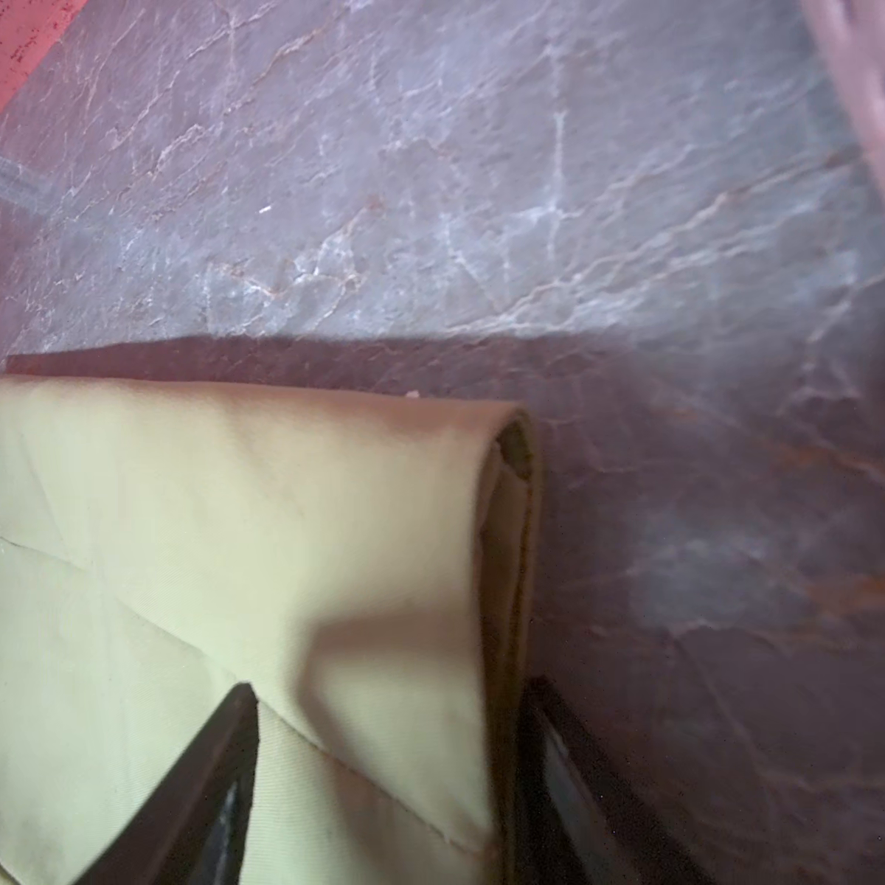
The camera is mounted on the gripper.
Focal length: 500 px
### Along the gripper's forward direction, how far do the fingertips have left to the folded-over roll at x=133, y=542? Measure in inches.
2.8 inches

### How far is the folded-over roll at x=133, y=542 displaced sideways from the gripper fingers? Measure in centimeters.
left 8.4 centimeters

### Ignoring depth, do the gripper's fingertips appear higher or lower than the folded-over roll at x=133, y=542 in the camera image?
lower

